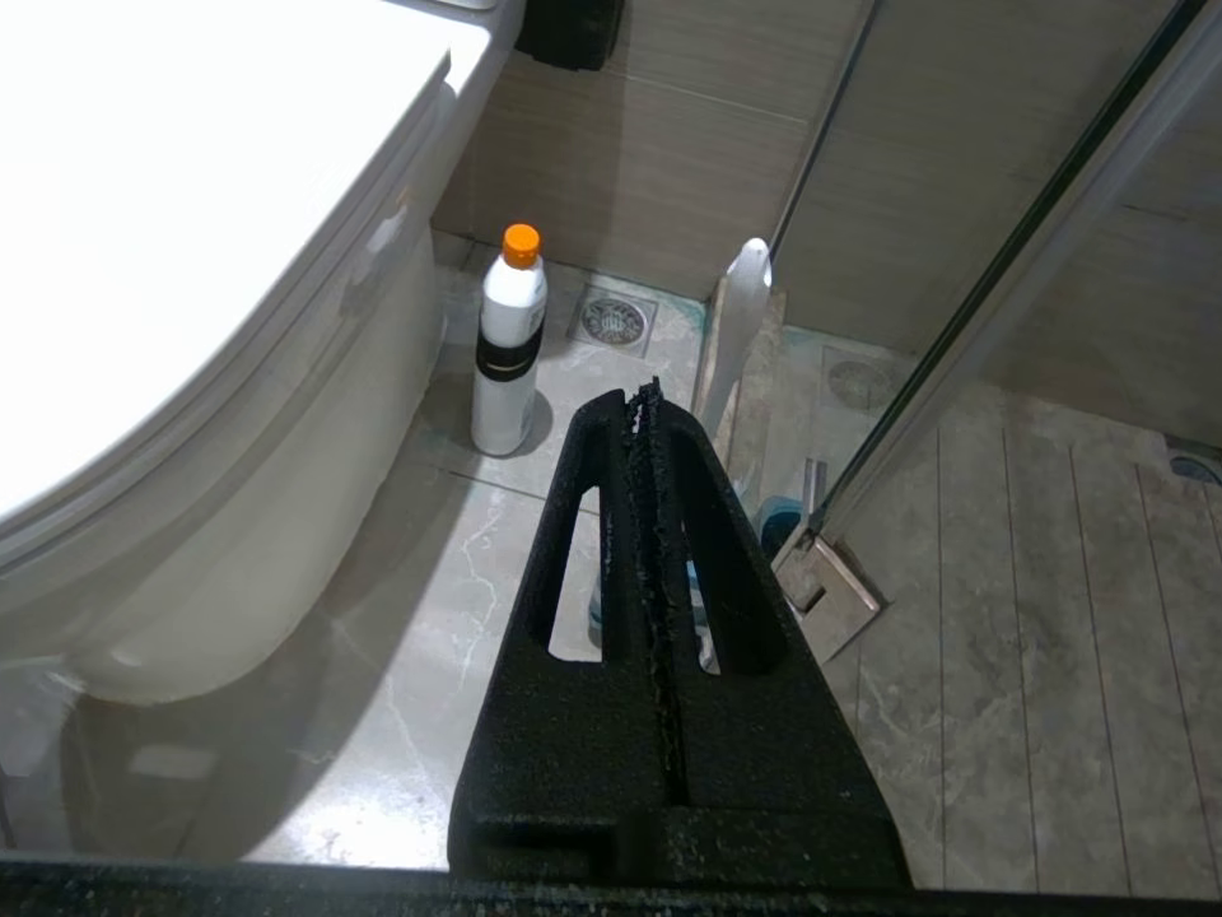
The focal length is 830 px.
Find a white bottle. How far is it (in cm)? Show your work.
Location: (509, 345)
Edge pixels: (477, 336), (541, 343)
Apparent size = √((541 - 477)² + (343 - 336)²) = 64 px
Real size ≈ 5.8 cm
Depth = focal length · real size / apparent size = 830 · 5.8 / 64 = 75.2 cm
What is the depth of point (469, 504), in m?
0.86
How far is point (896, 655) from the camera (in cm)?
79.4
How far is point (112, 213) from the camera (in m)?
0.44
